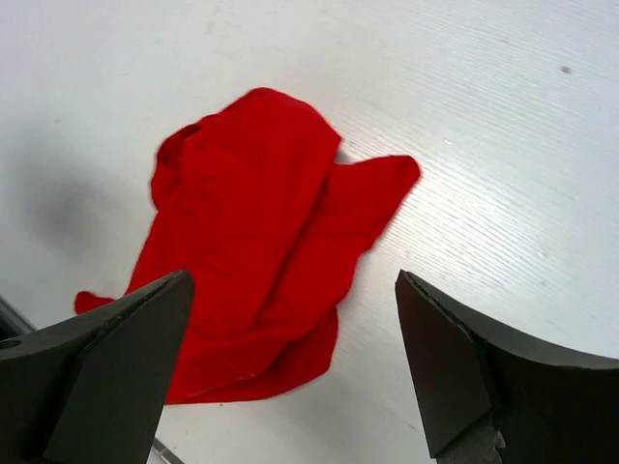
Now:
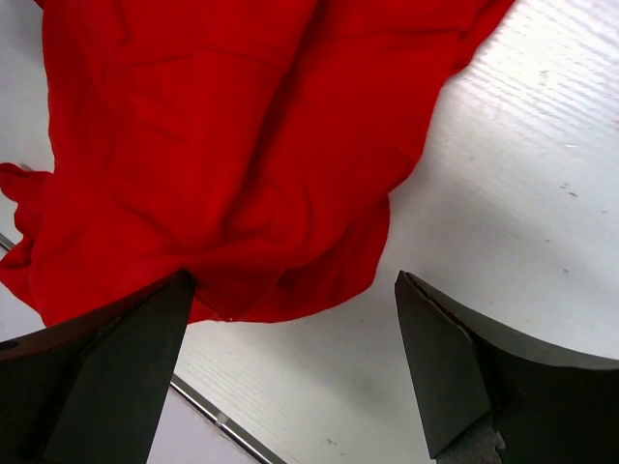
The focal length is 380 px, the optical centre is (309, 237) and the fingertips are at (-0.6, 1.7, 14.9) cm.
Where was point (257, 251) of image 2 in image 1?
[273, 331]
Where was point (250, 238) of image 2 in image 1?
[268, 325]
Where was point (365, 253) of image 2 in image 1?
[324, 345]
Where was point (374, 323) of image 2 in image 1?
[331, 400]
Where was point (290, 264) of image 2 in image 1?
[289, 337]
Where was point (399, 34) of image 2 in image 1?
[339, 234]
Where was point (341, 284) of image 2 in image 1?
[310, 367]
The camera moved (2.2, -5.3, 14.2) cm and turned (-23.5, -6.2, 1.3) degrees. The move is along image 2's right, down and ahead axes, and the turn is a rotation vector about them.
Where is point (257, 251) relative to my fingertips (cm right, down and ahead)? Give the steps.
In image 1: (273, 331)
Lens distortion: small
Corrected for the turn = (273, 331) rotated by (23.5, 6.2, -1.3) degrees = (315, 173)
Shift in y = 173 - 251 = -78 px
Pixels from centre = 173 - 237 = -64 px
Depth = (focal length × move down - pixels from centre × move ahead) / shift = (380 × (-5.3) - (-64) × 14.2) / (-78) = (-2014 - (-908.8)) / (-78) = -1105.2 / (-78) = 14.2 cm
Right of the camera = (x - centre x) × depth / focal length = (257 - 309) × 14.2 / 380 = -1.9 cm
Down from the camera = (y - centre y) × depth / focal length = (251 - 237) × 14.2 / 380 = 0.5 cm
Offset = (right, down, depth) - fingertips = (-1.9, 0.5, 14.2) - (-0.6, 1.7, 14.9) = (-1.3, -1.2, -0.7) cm
Between the fingers? maybe
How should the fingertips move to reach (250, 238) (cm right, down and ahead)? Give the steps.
In image 1: (268, 325)
Lens distortion: small
Corrected for the turn = (268, 325) rotated by (23.5, 6.2, -1.3) degrees = (310, 167)
Shift in y = 167 - 238 = -71 px
Pixels from centre = 167 - 237 = -70 px
Depth = (focal length × move down - pixels from centre × move ahead) / shift = (380 × (-5.3) - (-70) × 14.2) / (-71) = (-2014 - (-994)) / (-71) = -1020 / (-71) = 14.4 cm
Right of the camera = (x - centre x) × depth / focal length = (250 - 309) × 14.4 / 380 = -2.2 cm
Down from the camera = (y - centre y) × depth / focal length = (238 - 237) × 14.4 / 380 = 0.0 cm
Offset = (right, down, depth) - fingertips = (-2.2, 0.0, 14.4) - (-0.6, 1.7, 14.9) = (-1.6, -1.7, -0.5) cm
Between the fingers? maybe
